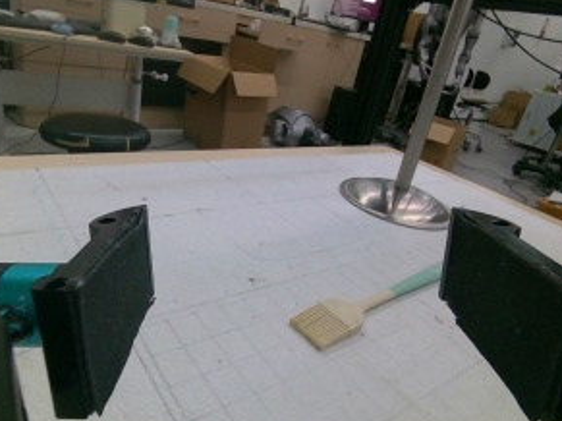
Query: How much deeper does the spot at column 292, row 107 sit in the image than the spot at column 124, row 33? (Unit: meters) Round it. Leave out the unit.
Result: 1.4
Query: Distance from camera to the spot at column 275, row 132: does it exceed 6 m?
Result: no
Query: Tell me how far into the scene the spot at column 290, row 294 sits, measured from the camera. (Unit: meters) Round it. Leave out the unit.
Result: 0.3
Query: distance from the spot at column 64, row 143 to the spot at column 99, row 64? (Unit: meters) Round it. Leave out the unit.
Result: 1.2
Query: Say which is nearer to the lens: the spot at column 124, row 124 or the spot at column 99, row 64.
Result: spot at column 124, row 124
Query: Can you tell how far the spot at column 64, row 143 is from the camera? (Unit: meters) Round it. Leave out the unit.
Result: 1.1
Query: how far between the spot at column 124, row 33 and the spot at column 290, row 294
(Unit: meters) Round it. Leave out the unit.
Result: 1.6
